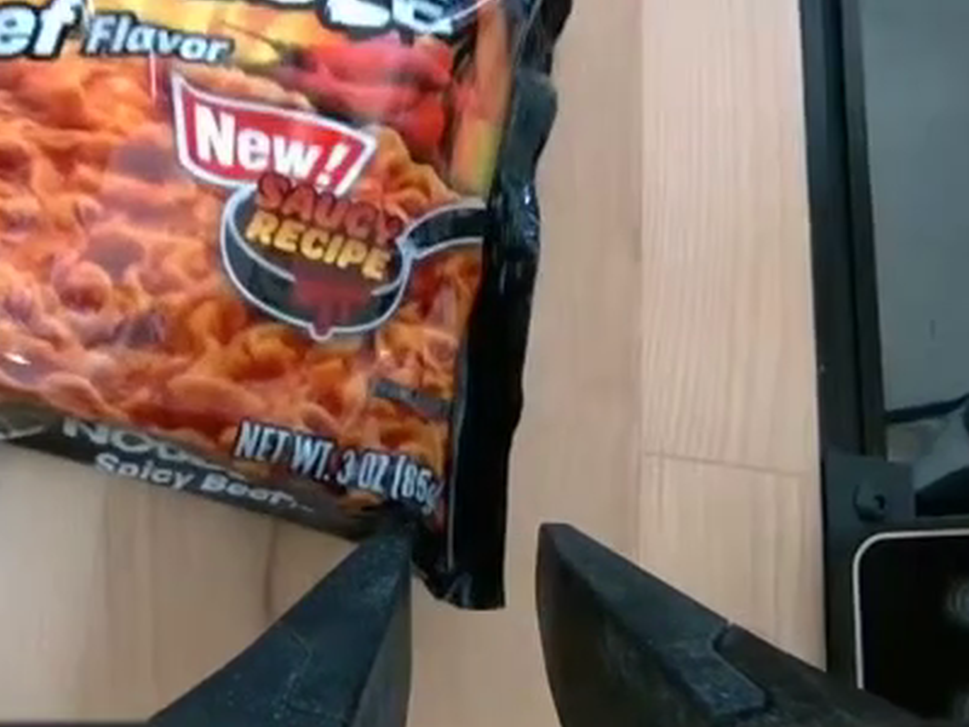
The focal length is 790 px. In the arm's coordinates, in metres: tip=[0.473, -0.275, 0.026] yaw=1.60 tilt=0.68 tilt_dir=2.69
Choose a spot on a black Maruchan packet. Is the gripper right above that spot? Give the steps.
Black Maruchan packet: at (112, 229)
Where the gripper would land: (473, 569)
Gap right in the image ≈ -0.051 m
Gap up in the image ≈ 0.039 m
Image right, in the arm's axes = (cos(yaw), sin(yaw)) = (cos(1.60), sin(1.60)) = (-0.029, 1.000)
Image up, in the arm's axes = (-sin(yaw), cos(yaw)) = (-1.000, -0.029)
Move = gap right * image right + gap up * image up = -0.051 * (-0.029, 1.000) + 0.039 * (-1.000, -0.029) = (-0.038, -0.052) m
New position = tip + move = (0.473, -0.275) + (-0.038, -0.052) = (0.435, -0.327) m
Distance to move = sqrt((-0.038)^2 + (-0.052)^2) = 0.064 m
Lined up (within 0.02 m)? 0.064 >= 0.02, so no
